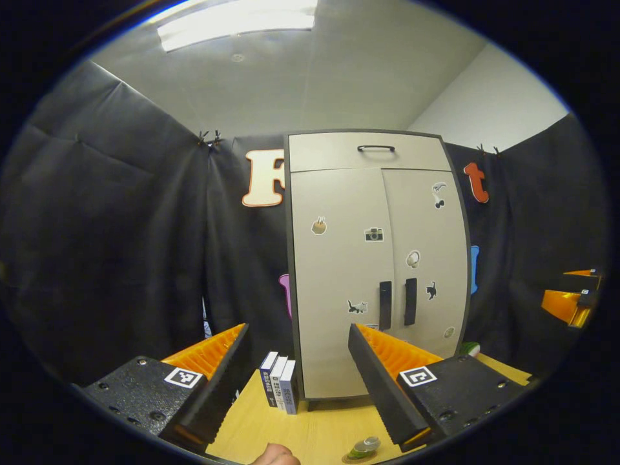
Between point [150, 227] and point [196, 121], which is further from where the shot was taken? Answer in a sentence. Of point [196, 121] and point [150, 227], the more distant from the viewpoint is point [196, 121].
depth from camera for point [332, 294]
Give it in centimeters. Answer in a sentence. Seen from the camera, point [332, 294] lies at a depth of 46 centimetres.
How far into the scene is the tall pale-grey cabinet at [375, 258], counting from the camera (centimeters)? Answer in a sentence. The estimated depth of the tall pale-grey cabinet at [375, 258] from the camera is 48 centimetres.
